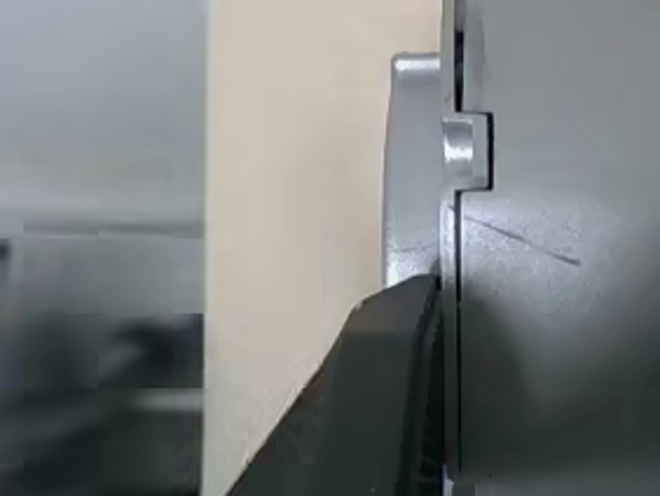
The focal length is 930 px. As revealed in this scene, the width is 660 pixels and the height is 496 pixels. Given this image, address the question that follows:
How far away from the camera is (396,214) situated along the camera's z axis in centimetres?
9.5

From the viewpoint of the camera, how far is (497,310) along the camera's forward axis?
8.3 cm

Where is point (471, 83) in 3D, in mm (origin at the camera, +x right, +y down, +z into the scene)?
(13, -16, 87)

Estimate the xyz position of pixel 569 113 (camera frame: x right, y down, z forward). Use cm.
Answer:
(2.2, -1.2, 8.3)

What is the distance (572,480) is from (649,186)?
29 mm

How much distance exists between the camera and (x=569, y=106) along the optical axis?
0.275ft

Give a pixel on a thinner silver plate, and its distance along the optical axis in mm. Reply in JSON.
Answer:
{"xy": [422, 204], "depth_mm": 94}

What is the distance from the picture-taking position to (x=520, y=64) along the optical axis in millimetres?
87

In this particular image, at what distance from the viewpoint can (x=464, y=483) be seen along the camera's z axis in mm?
89

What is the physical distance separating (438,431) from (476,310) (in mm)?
11

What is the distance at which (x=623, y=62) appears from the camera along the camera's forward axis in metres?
0.084

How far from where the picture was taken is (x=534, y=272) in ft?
0.270

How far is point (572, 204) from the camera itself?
0.082 metres
